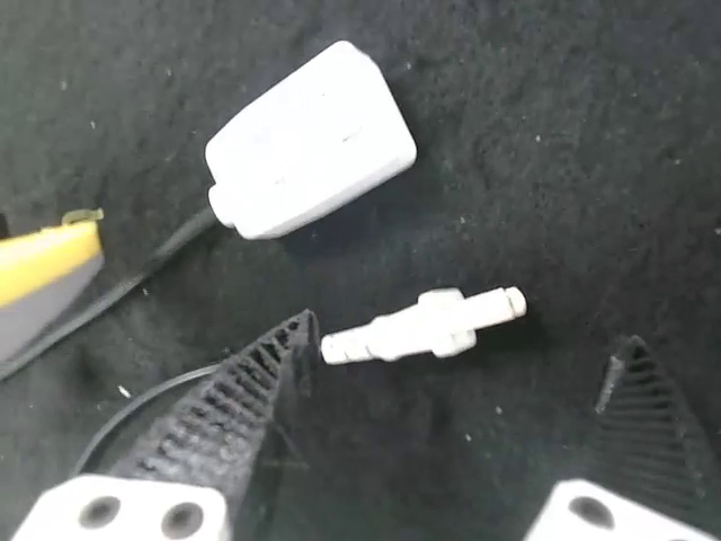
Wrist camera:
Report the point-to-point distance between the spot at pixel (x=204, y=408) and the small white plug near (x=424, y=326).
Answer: 5.3 centimeters.
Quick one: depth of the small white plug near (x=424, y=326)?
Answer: 12.1 centimeters.
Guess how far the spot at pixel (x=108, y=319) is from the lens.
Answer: 16.9 centimeters.
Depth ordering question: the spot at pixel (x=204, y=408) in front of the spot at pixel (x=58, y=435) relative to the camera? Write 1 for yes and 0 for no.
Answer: 1
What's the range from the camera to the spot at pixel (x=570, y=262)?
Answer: 12.4 centimeters.
